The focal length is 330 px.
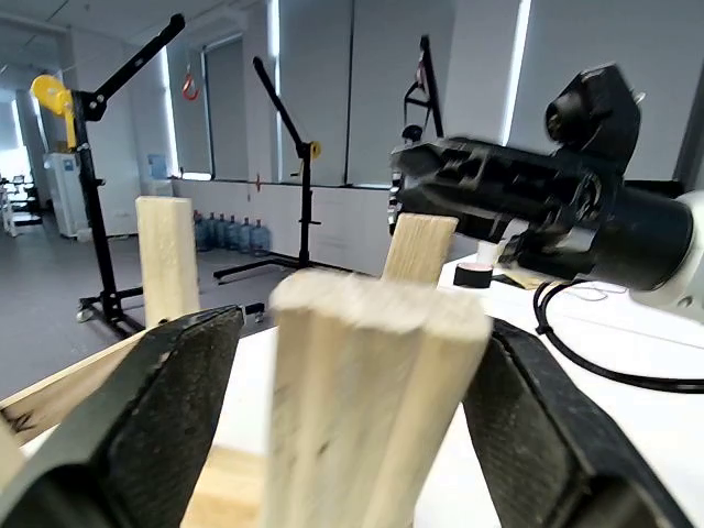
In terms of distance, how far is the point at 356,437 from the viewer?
86 millimetres

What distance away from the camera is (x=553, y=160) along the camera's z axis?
0.141 meters

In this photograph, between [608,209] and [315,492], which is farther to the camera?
[608,209]

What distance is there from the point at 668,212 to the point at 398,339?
0.164 metres

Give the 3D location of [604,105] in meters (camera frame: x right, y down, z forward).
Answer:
(0.115, -0.083, 0.151)

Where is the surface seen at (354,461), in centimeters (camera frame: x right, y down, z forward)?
(0.1, 4.6, 8.9)

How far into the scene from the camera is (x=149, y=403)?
0.057m

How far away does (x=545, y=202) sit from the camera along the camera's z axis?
0.139 m

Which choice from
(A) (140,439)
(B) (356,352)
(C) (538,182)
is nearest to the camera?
(A) (140,439)

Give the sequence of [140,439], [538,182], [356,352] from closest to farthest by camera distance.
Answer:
[140,439] → [356,352] → [538,182]

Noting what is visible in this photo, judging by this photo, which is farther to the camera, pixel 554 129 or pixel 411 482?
pixel 554 129

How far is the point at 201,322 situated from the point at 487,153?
121mm

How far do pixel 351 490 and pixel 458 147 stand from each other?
0.127 meters

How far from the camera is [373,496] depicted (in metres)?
0.093

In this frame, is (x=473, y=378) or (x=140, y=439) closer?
(x=140, y=439)

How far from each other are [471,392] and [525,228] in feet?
0.329

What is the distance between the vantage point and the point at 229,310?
3.48 inches

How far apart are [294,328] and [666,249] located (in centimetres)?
17.6

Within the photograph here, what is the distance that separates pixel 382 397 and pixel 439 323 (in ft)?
0.078

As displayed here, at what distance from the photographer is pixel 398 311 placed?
0.252 ft

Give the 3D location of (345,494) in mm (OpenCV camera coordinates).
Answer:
(-2, 57, 93)

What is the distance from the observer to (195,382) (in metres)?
0.072

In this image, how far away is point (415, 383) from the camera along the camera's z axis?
76mm
